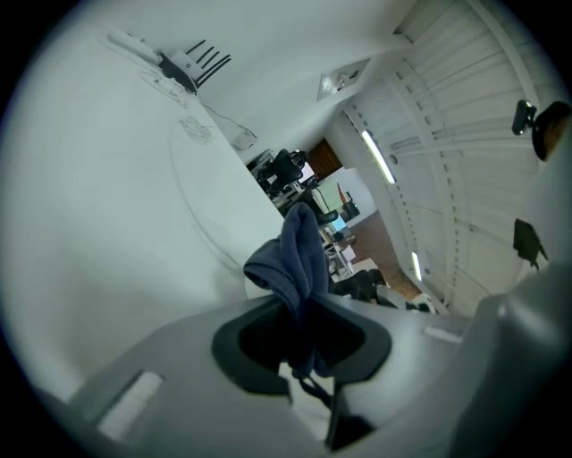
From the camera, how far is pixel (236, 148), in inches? The estimated depth of pixel (236, 148) from the camera is 45.7 in.
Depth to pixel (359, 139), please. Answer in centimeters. Pixel (359, 139) sits 280.9 cm from the camera.
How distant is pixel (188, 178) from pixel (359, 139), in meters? The real-world distance between pixel (359, 139) and pixel (188, 178) is approximately 3.852 m.
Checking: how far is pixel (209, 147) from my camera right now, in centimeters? Pixel (209, 147) appears at a camera distance of 29.0 cm.
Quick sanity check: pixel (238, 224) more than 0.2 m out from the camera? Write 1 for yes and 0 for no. 1
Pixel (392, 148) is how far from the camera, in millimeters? The z-distance from the camera to pixel (392, 148) is 2167 mm.
